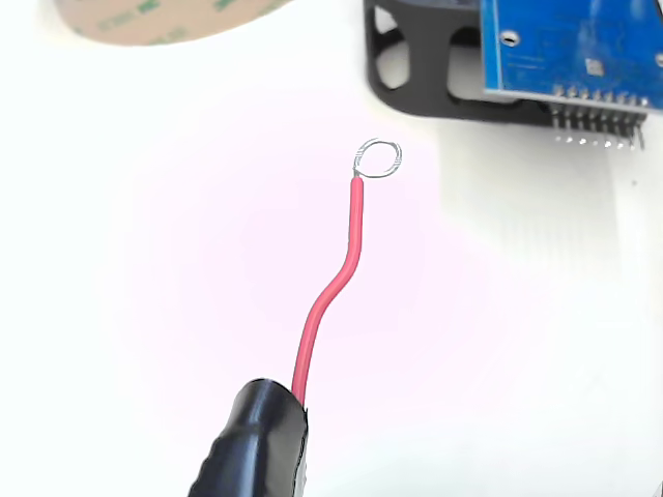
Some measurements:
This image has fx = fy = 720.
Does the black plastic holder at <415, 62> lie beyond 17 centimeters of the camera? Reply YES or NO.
YES
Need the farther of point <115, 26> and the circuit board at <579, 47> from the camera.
Point <115, 26>
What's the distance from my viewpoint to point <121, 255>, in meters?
0.328 meters
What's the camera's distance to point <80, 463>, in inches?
10.8 inches
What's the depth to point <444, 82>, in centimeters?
33.9 centimeters
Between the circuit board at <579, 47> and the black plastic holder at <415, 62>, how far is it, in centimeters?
8.6 centimeters
